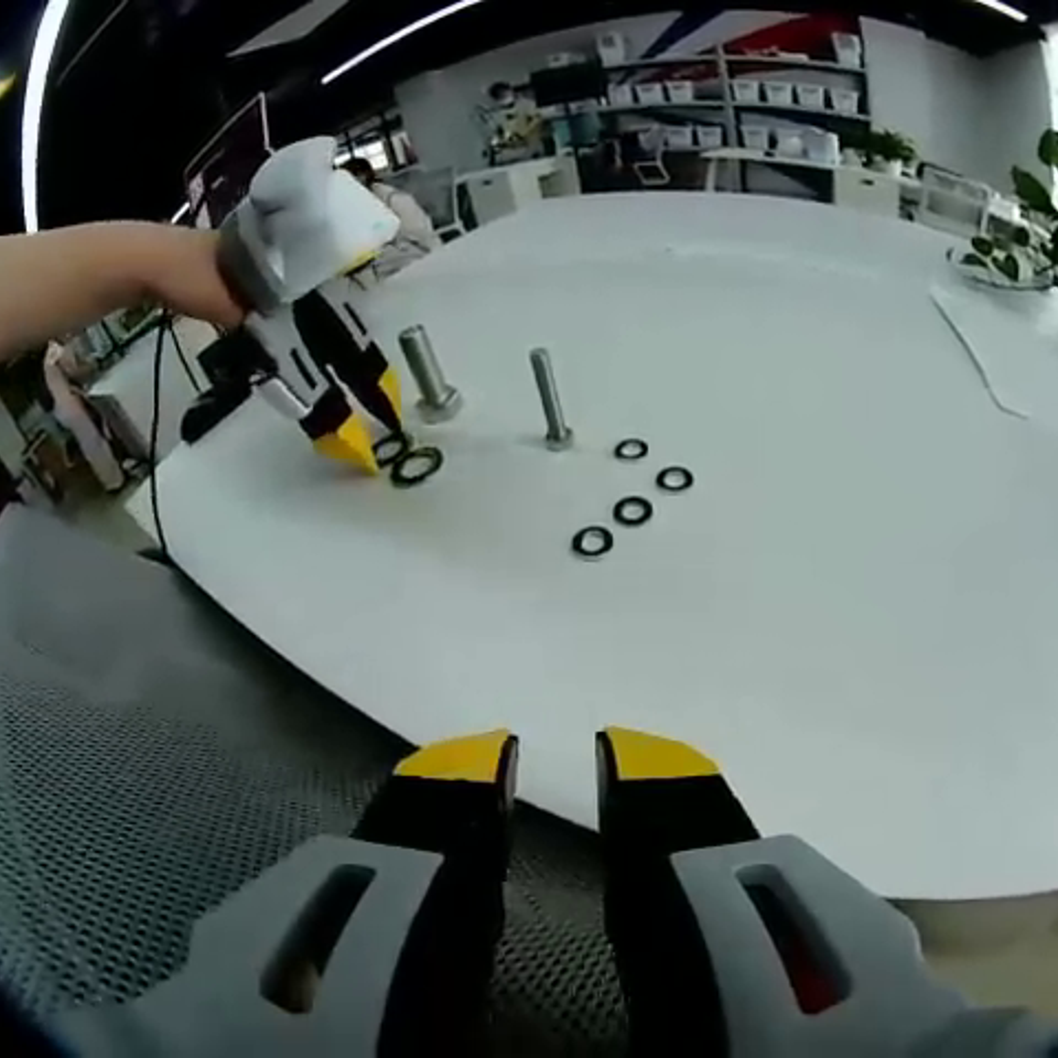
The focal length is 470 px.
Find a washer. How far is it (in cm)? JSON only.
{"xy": [415, 463], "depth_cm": 29.4}
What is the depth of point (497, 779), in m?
0.086
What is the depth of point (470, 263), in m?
0.642
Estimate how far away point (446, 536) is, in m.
0.242
